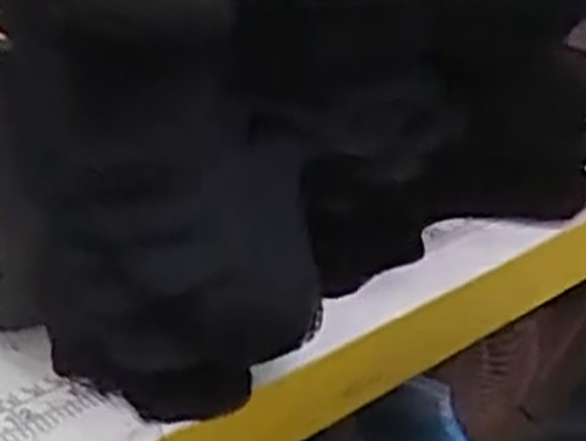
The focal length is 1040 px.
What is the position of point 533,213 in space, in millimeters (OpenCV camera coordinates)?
(118, -3, 522)

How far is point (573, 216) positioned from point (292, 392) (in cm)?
19.7

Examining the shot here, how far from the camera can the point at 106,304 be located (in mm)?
350

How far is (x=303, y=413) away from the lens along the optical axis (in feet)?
1.367

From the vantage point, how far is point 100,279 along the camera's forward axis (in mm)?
347

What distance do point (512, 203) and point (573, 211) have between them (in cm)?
3.6

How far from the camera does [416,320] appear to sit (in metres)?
0.452

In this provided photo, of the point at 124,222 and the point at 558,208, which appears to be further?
the point at 558,208

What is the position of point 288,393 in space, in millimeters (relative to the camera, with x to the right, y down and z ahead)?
(-2, 67, 403)

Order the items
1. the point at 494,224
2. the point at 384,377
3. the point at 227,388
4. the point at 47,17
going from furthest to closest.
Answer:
the point at 494,224 → the point at 384,377 → the point at 227,388 → the point at 47,17

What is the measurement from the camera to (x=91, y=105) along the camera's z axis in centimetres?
33.1

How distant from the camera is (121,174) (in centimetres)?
34.0

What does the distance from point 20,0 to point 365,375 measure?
0.665 feet

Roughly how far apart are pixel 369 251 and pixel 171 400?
0.140m

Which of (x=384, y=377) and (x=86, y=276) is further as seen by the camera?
(x=384, y=377)

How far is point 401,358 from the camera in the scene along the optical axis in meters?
0.447

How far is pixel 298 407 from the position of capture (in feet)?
1.350

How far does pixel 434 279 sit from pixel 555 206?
95mm

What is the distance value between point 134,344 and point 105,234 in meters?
0.041

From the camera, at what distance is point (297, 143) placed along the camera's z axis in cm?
40.2

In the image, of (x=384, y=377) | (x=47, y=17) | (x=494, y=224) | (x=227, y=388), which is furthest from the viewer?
(x=494, y=224)

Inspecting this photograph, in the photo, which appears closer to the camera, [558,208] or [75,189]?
[75,189]

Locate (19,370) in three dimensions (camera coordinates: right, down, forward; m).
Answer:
(-0.103, 0.056, 0.384)
